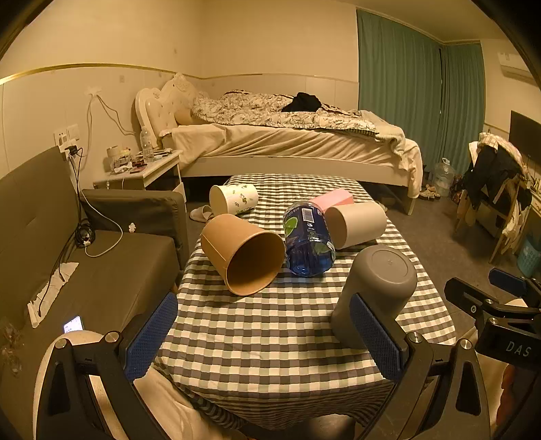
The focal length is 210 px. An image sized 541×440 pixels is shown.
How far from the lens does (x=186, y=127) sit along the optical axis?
1.33m

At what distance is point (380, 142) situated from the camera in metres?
1.25

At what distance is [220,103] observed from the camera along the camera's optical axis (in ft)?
4.98

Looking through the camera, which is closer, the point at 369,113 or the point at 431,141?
the point at 369,113

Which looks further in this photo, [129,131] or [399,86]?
[399,86]

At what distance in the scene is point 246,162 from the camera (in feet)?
4.41

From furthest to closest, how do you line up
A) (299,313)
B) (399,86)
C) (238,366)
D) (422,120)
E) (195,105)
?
(422,120) → (399,86) → (195,105) → (299,313) → (238,366)

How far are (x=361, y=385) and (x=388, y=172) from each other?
1.49 m

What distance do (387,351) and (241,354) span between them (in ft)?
0.56

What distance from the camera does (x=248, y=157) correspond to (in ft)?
4.36

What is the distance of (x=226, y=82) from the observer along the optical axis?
2.33m

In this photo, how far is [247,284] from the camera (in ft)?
0.88

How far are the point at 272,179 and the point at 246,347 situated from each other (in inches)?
18.97

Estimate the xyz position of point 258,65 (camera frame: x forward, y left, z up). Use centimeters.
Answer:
(220.5, 13.0, 202.8)

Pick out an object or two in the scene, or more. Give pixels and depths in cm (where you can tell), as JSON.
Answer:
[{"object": "bed", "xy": [288, 139], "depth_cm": 128.9}, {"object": "grey cup", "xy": [377, 293], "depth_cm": 14.8}, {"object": "dark sofa", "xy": [63, 237]}, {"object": "white floral cup", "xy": [235, 199], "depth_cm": 38.5}, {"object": "checkered table", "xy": [271, 327], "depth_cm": 21.6}, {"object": "beige cup", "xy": [356, 223], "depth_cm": 30.7}]

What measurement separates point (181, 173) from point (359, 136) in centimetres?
125.8

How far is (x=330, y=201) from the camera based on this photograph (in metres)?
0.37

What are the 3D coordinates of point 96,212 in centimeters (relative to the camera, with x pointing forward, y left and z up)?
(69.2, 75.9, 4.5)
